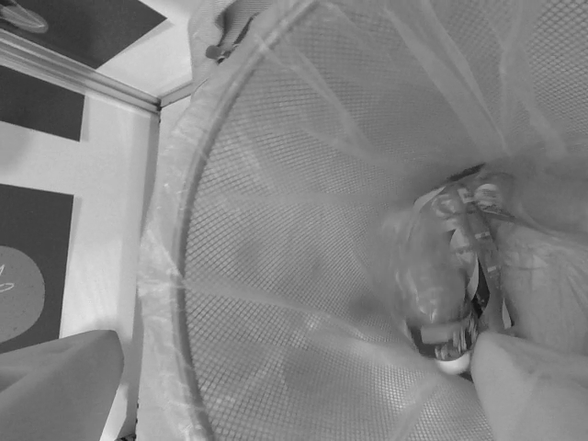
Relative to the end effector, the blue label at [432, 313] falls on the right.
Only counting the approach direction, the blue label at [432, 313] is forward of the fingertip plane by eighteen centimetres.
